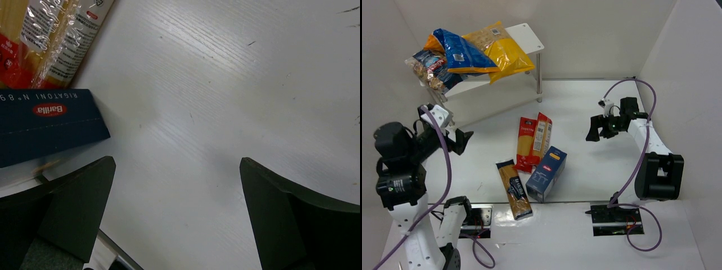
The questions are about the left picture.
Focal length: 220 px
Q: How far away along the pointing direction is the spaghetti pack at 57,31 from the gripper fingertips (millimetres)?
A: 179 millimetres from the fingertips.
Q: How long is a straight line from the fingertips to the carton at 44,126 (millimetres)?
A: Estimated at 165 millimetres.
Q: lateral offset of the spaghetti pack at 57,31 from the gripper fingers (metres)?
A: 0.149 metres left, approximately.
